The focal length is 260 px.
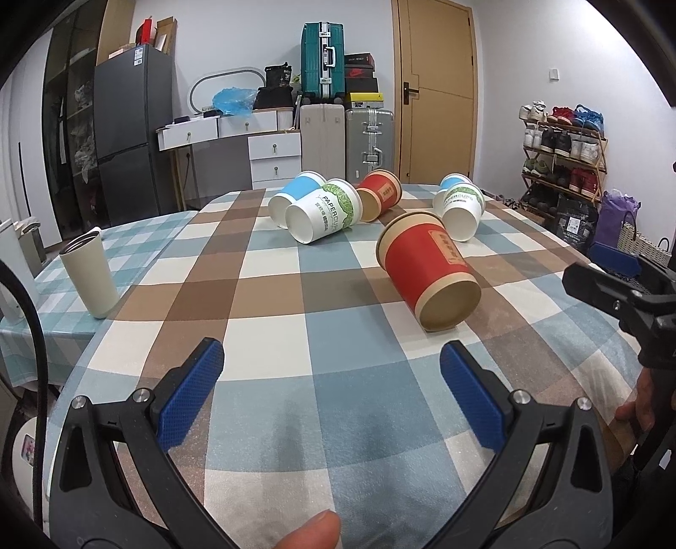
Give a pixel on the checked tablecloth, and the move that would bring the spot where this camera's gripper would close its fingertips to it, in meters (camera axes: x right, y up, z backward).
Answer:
(271,296), offset (-0.057, 0.006, -0.105)

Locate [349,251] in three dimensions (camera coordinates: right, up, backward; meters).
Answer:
(0.021, 0.017, -0.312)

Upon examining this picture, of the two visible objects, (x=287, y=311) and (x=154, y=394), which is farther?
(x=287, y=311)

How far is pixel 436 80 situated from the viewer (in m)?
1.894

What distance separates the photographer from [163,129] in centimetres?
130.2

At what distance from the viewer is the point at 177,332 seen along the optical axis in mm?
187

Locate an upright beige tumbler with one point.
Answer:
[89,275]

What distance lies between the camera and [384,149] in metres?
1.677

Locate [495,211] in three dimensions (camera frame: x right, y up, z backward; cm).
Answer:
(36.1, 12.0, -48.4)

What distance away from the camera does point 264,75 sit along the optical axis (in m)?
1.584

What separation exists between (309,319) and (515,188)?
8.159 feet

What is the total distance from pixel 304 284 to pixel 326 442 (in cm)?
15.7

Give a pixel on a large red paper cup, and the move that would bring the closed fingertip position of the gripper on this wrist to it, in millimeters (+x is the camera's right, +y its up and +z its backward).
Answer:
(429, 270), offset (69, 31, -46)

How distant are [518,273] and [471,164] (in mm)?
2697

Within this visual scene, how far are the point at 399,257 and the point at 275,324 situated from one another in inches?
4.48

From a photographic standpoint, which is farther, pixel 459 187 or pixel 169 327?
pixel 459 187

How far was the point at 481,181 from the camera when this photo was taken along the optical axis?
93.44 inches

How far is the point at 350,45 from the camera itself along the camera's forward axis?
5.386 ft

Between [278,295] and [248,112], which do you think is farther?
[248,112]

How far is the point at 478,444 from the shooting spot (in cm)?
10.5
